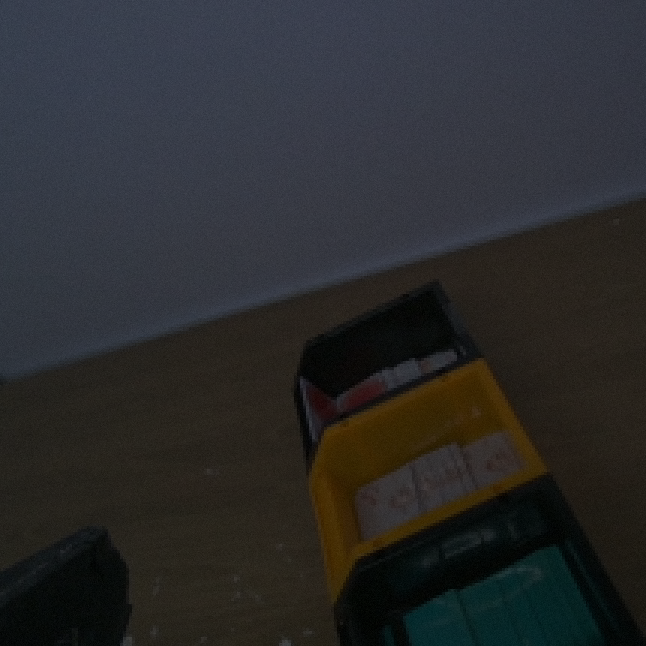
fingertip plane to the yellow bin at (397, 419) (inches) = 13
